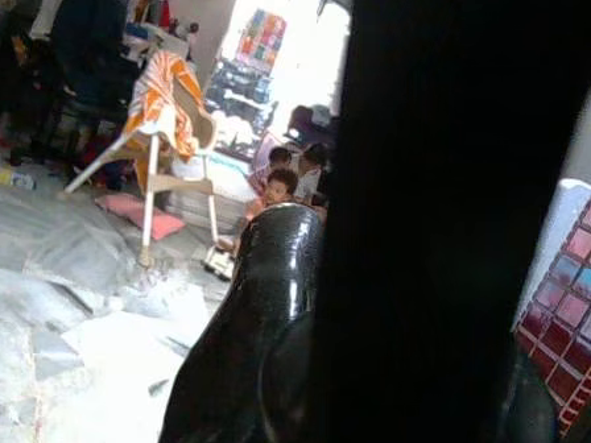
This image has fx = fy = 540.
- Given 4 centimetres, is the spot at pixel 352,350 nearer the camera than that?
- No.
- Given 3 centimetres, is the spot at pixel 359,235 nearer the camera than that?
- No.
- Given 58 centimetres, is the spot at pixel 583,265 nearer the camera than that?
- No.
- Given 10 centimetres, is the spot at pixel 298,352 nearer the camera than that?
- Yes.
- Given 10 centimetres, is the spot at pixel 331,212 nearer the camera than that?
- Yes.
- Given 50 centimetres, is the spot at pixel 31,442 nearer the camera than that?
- No.
